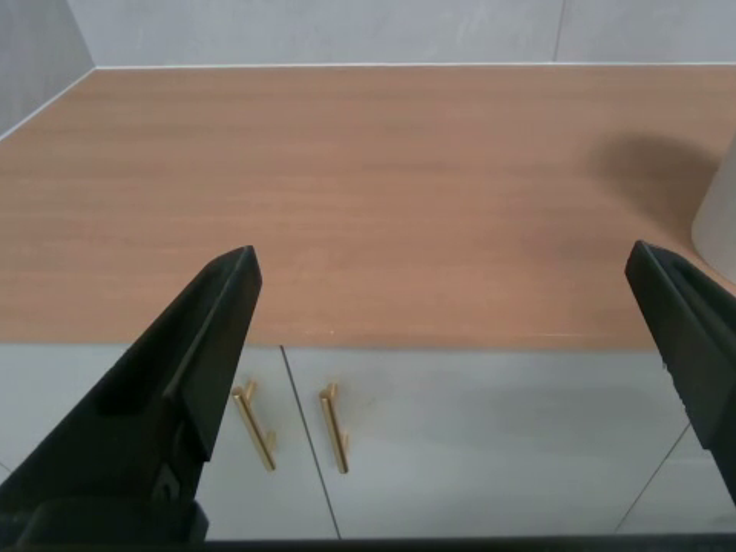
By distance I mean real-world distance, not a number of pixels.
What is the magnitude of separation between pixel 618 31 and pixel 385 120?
0.439 meters

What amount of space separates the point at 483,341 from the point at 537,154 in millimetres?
320

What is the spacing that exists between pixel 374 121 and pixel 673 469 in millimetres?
600

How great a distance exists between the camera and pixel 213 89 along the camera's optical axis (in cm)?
80.6

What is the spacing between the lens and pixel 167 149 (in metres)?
0.661

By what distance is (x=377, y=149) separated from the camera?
0.631 m

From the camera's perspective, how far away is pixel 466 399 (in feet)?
1.528

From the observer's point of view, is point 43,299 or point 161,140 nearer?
point 43,299

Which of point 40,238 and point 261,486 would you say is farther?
point 261,486

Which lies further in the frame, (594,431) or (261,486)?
(261,486)

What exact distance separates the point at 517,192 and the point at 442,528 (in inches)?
21.30

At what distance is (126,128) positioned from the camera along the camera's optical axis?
28.09 inches

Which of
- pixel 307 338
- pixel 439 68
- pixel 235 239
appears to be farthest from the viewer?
pixel 439 68

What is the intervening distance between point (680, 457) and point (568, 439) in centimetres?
16.0

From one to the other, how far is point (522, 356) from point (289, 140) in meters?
0.426

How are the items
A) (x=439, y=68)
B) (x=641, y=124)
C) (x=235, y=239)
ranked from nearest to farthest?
(x=235, y=239), (x=641, y=124), (x=439, y=68)

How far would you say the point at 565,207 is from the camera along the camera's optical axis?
20.32 inches

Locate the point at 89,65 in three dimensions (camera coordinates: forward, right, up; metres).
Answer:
(0.887, -0.477, 0.363)

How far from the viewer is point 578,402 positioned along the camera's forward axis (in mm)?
463

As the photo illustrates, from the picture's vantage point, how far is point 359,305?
427 mm

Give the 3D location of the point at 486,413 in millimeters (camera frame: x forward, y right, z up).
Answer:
(487, 119, -138)

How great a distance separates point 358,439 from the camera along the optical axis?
0.544m

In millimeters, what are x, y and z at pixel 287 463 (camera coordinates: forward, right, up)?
(602, -96, -227)
